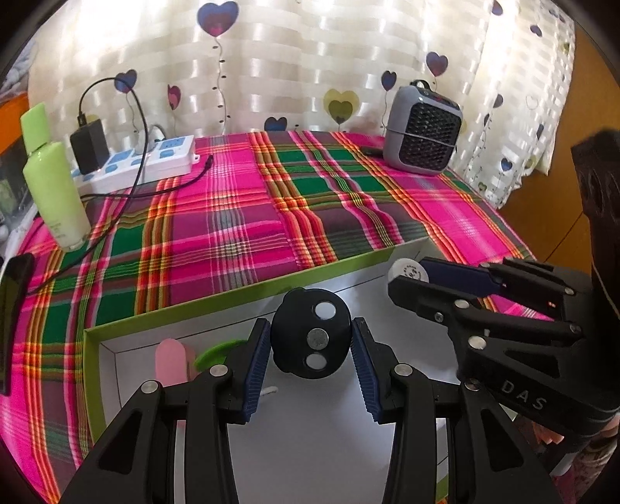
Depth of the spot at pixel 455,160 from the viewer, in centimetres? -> 52.4 cm from the camera.
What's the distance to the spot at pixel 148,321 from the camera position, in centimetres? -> Depth: 10.4 cm.
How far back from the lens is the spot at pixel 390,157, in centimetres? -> Approximately 30.4 cm.
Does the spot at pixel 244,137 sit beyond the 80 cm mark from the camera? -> No
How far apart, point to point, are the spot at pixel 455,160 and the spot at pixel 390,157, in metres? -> It comes to 0.386 m.
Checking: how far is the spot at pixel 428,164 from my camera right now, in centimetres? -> The spot at pixel 428,164 sits about 30.0 cm away.
